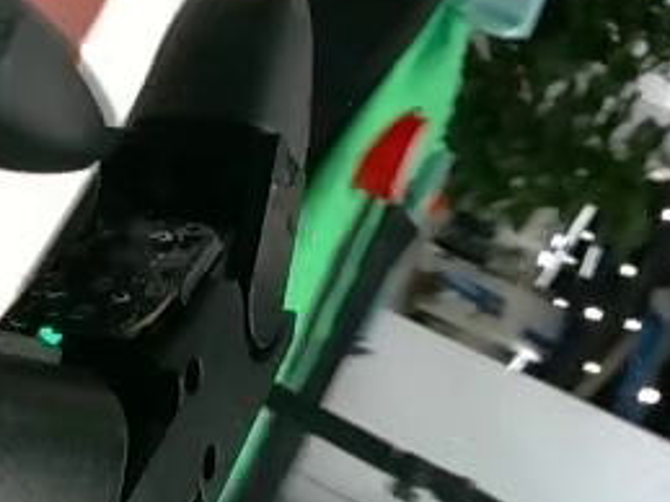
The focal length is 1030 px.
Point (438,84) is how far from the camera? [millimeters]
1144 mm
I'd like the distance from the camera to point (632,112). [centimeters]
321.4 cm
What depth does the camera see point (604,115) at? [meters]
3.157 m
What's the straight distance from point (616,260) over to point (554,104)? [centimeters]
172.4 cm
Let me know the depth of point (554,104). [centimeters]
311.5 cm
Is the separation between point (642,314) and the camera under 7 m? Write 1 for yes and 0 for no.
1
